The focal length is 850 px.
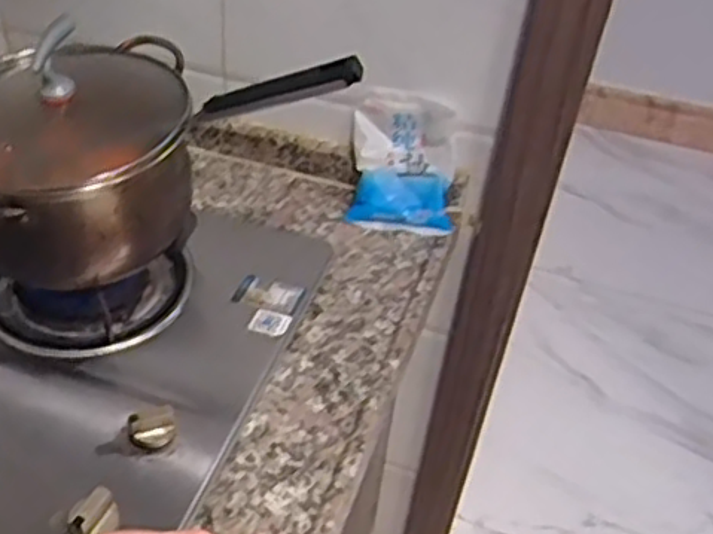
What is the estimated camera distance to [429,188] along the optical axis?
1.005 metres

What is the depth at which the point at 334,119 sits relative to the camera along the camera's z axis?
1.037 metres

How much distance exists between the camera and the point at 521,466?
1.877 metres

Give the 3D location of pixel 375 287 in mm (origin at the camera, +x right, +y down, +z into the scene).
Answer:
(19, 23, 918)

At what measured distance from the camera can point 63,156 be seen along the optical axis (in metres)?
0.800

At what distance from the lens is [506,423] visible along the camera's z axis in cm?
196.3

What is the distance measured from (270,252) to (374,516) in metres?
0.716

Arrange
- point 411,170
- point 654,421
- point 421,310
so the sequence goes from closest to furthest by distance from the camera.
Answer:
point 421,310 < point 411,170 < point 654,421

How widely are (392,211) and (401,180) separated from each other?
0.122 ft

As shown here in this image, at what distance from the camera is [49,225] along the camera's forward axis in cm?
70.1

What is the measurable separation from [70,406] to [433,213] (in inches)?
19.79

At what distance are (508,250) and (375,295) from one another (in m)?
0.255

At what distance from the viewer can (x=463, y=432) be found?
4.358ft

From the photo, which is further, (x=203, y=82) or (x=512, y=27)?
(x=203, y=82)

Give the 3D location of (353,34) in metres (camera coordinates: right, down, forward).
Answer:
(-0.006, -0.256, 0.975)

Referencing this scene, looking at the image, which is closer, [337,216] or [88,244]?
[88,244]

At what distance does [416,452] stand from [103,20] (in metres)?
0.793

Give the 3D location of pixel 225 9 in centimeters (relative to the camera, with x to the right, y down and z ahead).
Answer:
(-15.3, -29.4, 99.7)

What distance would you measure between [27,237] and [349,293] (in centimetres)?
33.8

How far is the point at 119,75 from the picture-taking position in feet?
2.658

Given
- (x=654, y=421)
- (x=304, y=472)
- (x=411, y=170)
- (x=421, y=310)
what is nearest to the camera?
(x=304, y=472)

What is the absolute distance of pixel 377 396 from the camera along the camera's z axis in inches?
31.11

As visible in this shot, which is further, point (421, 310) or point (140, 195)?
point (421, 310)
